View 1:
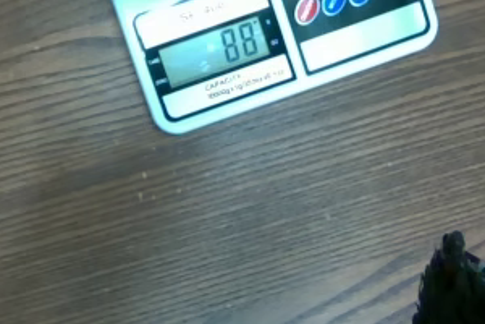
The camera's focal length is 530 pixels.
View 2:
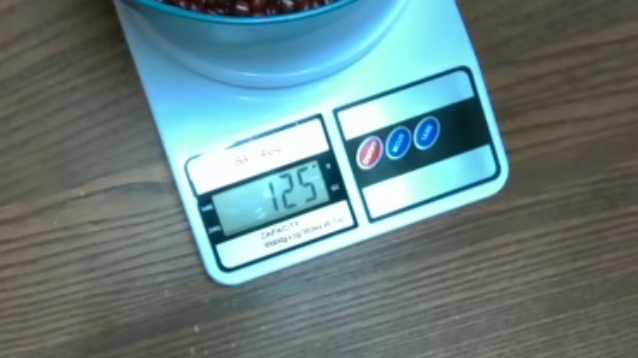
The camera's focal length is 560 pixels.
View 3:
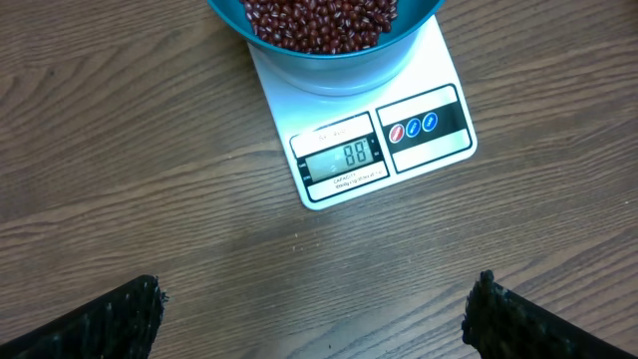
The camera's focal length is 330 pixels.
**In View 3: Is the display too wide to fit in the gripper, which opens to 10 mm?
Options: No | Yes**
Yes

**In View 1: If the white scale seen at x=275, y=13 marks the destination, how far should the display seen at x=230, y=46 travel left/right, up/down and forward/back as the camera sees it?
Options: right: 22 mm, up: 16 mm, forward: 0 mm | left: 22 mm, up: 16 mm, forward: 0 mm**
right: 22 mm, up: 16 mm, forward: 0 mm

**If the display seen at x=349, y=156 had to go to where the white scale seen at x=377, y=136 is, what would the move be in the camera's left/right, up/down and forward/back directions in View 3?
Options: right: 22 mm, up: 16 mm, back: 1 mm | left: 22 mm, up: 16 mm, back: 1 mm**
right: 22 mm, up: 16 mm, back: 1 mm

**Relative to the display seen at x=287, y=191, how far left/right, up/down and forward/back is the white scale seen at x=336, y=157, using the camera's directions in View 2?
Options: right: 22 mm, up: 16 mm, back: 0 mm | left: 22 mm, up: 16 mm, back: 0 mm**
right: 22 mm, up: 16 mm, back: 0 mm

